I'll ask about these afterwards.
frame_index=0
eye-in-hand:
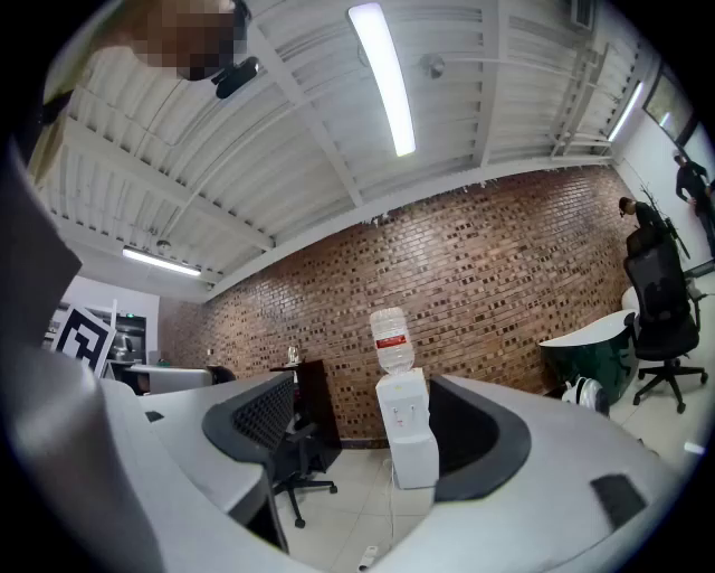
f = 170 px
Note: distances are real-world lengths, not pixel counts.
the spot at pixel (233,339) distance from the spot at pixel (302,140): 2.7 metres
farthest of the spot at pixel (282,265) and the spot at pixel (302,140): The spot at pixel (282,265)
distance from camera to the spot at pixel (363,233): 1.9 metres
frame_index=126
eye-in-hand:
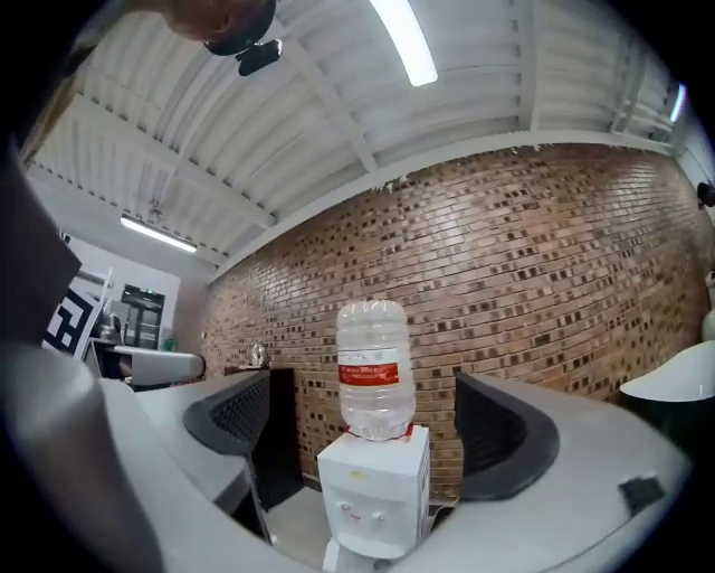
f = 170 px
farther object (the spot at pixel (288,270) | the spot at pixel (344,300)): The spot at pixel (288,270)
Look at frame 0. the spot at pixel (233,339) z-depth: 2.1 metres
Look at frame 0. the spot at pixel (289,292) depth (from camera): 2.0 metres
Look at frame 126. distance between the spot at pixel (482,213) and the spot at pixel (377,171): 1.0 metres
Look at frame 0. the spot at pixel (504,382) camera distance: 1.1 metres
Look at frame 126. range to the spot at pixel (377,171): 1.4 metres
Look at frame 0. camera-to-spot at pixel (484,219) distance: 1.5 metres
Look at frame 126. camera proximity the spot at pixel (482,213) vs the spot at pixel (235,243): The spot at pixel (482,213)
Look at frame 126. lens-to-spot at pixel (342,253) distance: 1.3 metres
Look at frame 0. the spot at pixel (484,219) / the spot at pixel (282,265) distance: 2.5 metres
